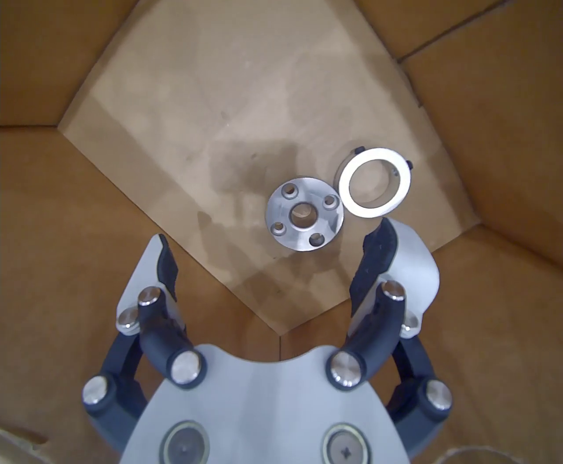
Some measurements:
- The spot at pixel (330, 141) vs the spot at pixel (416, 53), which is nearer the lens?
- The nearer one is the spot at pixel (416, 53).
- The spot at pixel (105, 321) from the spot at pixel (330, 141), distance? I need it in centimetres.
- It comes to 18.0 cm.
- whether the spot at pixel (105, 321) is farther from the viewer than the spot at pixel (335, 222)
- No.
- How far does the spot at pixel (459, 347) lie from the point of view of this shot? I need it in centimetres.
- Maybe 11.9 cm.
- How far is it from the spot at pixel (391, 106) over to the spot at pixel (335, 222)? I need it in centimetres.
- Around 8.9 cm, point to point.
- How far is the spot at pixel (459, 347) to the spot at pixel (103, 211)? I need it in centimetres.
- approx 25.7 cm
- How far away does the spot at pixel (391, 106) sit from the point where this was shot? I need it in centimetres.
- The depth is 13.9 cm.
- How far back from the lens is the spot at pixel (103, 211)? I need it in centimetres.
- The camera is 15.1 cm from the spot at pixel (103, 211).
